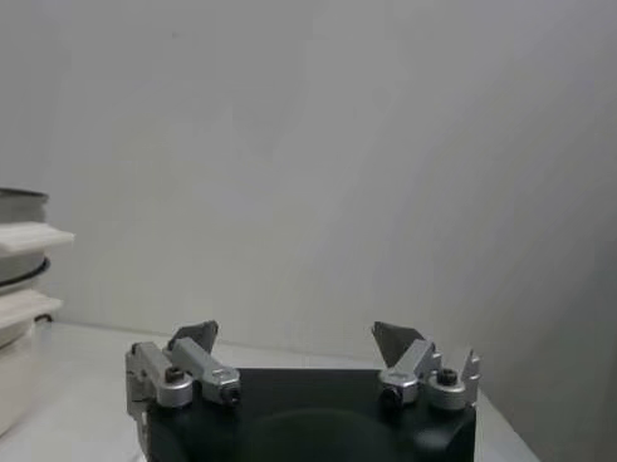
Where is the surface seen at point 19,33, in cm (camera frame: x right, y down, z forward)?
(-45.4, -31.1, 60.9)

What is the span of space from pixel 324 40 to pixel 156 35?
253 mm

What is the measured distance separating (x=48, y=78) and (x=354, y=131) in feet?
1.592

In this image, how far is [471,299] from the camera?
0.632m

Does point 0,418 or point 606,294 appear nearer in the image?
point 0,418

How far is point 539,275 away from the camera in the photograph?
24.68 inches

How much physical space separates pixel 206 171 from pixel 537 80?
488 mm

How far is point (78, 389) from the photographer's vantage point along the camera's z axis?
454 mm

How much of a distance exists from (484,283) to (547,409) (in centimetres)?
22.4

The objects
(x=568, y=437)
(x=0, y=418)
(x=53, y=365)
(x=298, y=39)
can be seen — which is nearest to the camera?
(x=0, y=418)

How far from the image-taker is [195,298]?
639 millimetres

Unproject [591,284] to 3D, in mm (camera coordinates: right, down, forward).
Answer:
(410, 78, 628)

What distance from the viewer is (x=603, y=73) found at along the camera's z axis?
0.593 metres

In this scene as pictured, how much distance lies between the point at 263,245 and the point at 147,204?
193 mm

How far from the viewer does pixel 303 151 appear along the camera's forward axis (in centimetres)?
61.1

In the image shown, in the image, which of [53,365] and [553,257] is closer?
[53,365]

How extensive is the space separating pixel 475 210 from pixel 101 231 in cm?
57.4

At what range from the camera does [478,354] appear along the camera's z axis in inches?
25.33

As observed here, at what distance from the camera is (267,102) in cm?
60.5

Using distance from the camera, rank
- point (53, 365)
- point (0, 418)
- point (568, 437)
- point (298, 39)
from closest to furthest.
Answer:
point (0, 418)
point (53, 365)
point (298, 39)
point (568, 437)

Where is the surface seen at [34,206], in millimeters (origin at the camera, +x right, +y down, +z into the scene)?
(-248, -22, 353)

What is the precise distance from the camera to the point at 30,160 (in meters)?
0.628

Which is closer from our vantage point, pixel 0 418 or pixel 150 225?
pixel 0 418
